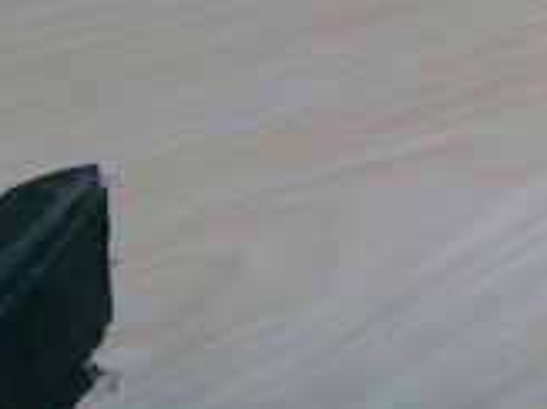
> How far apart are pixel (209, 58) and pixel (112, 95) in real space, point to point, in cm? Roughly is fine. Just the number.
3
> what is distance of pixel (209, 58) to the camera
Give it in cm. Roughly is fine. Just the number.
24
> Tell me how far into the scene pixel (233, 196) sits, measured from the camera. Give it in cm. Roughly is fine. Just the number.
20
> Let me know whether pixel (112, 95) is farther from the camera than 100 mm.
yes
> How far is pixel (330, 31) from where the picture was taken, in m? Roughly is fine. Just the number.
0.25
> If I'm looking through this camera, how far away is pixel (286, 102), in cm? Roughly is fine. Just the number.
23
